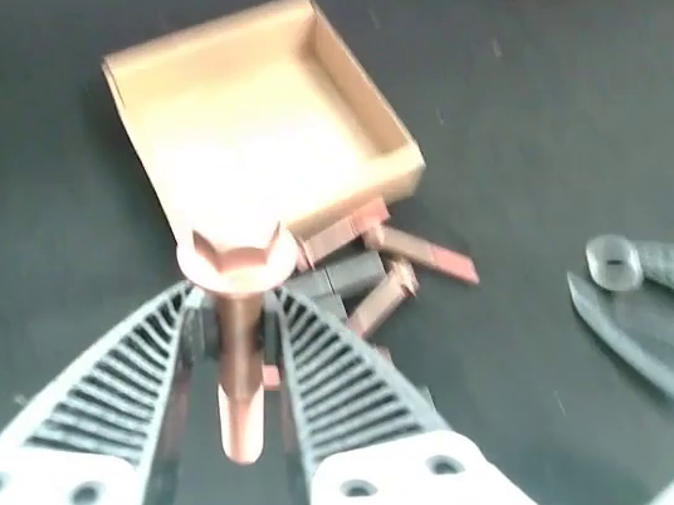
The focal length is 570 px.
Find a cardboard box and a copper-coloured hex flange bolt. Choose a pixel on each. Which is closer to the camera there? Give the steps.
Cardboard box: at (249, 108), depth ≈ 48.2 cm
Copper-coloured hex flange bolt: at (384, 238), depth ≈ 39.4 cm
Comparison: 39.4 < 48.2
Closer to the camera: copper-coloured hex flange bolt
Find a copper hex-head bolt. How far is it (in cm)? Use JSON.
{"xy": [252, 263], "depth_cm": 11.1}
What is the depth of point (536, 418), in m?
0.320
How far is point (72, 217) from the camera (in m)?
0.426
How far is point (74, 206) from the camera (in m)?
0.432
